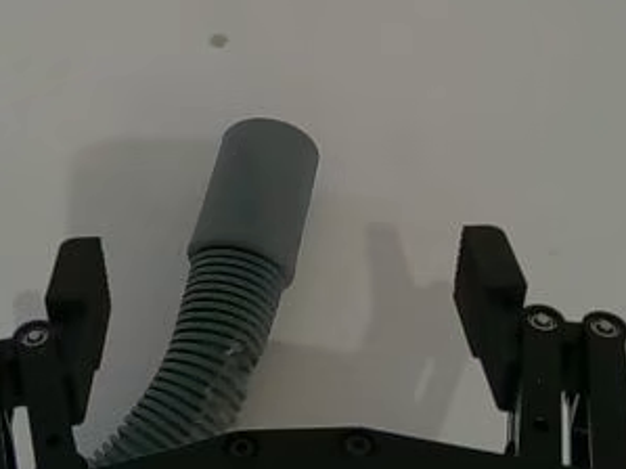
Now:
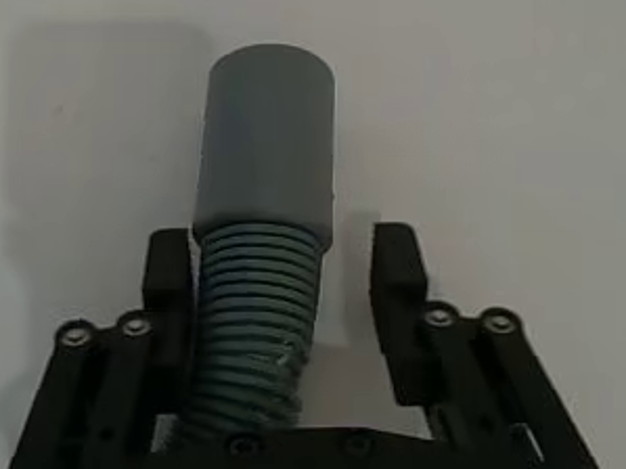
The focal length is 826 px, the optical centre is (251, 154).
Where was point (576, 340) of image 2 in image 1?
hidden
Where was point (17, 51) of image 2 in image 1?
[58, 129]
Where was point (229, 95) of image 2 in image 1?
[221, 157]
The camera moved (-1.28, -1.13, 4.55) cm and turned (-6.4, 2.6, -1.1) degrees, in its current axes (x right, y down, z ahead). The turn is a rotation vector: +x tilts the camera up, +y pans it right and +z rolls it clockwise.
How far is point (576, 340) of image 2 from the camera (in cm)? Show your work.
Same point in image 1: hidden, so can't triangulate
Estimated depth ≈ 17.0 cm
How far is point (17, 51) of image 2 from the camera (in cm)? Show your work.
Same point in image 1: (58, 129)
Lens distortion: small
Without the rotation = (58, 129) rotated by (6.4, -2.6, 1.1) degrees = (17, 31)
Shift in y = 31 − 51 = -20 px
Pixels from centre = 31 − 154 = -123 px
Depth = (focal length × move down − pixels from centre × move ahead) ÷ shift = (826 × (-1.13) − (-123) × 4.55) ÷ (-20) = (-933.38 − (-559.65)) ÷ (-20) = -373.73 ÷ (-20) = 18.7 cm
